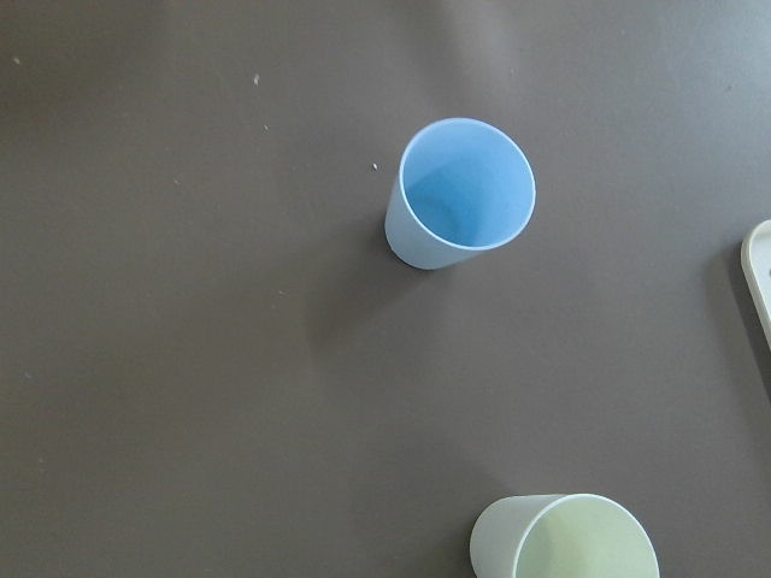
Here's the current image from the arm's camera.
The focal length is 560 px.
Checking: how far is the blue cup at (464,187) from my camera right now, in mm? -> It's roughly 358 millimeters from the lens.
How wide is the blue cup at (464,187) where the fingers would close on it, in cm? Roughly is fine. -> Somewhere near 8 centimeters.
